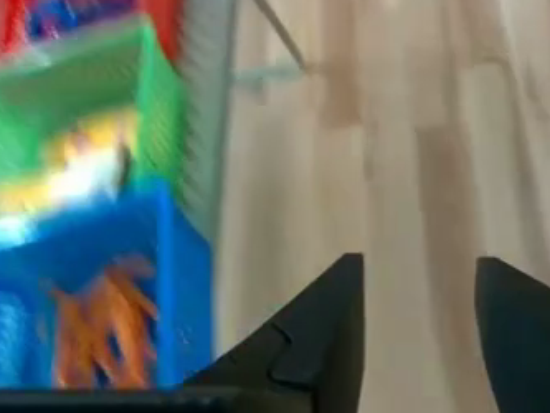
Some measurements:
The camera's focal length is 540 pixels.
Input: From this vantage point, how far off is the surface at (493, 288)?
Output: About 8.8 centimetres
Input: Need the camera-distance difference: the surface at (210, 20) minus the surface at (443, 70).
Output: About -5.8 centimetres
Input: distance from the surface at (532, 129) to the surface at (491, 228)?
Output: About 8.7 centimetres
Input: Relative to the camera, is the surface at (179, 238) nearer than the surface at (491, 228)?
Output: Yes
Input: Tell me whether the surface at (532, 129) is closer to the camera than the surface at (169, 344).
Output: No
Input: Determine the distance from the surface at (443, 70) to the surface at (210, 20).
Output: About 19.6 centimetres
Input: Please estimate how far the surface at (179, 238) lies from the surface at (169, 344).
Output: About 5.3 centimetres
